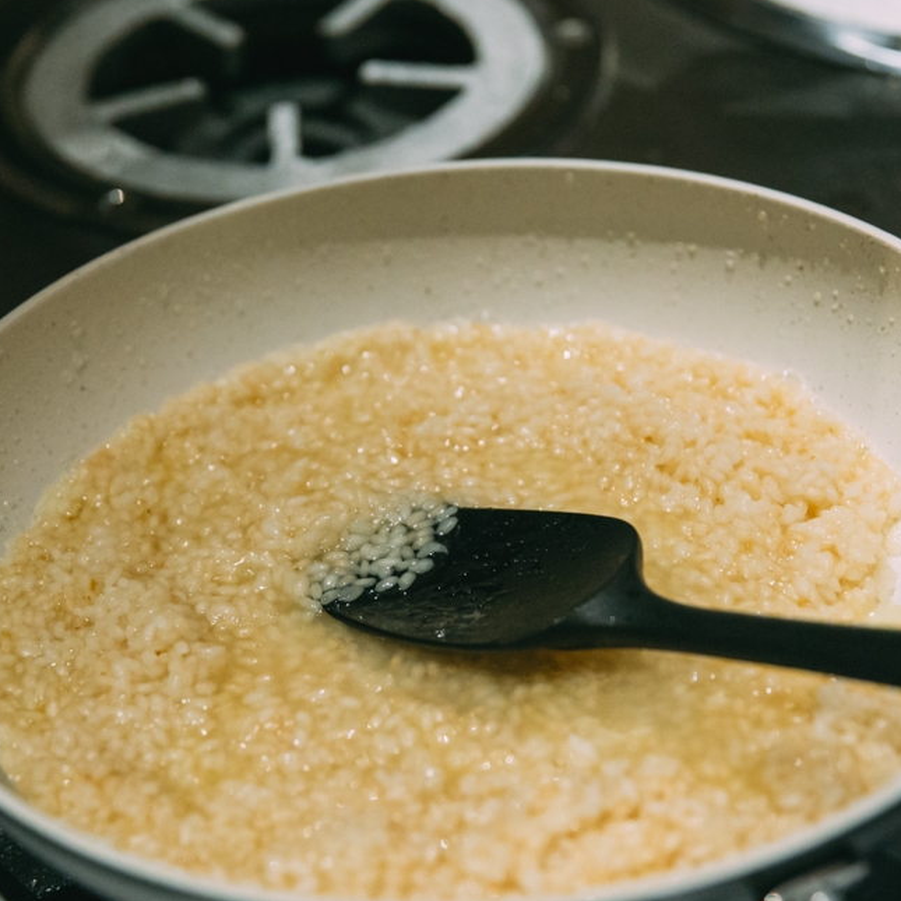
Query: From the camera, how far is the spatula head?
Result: It's roughly 12.9 in from the lens.
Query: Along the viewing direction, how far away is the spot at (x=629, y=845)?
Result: That's 10.9 in.
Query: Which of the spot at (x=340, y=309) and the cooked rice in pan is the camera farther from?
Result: Looks like the spot at (x=340, y=309).
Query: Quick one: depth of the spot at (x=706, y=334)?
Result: The camera is 15.4 in from the spot at (x=706, y=334).
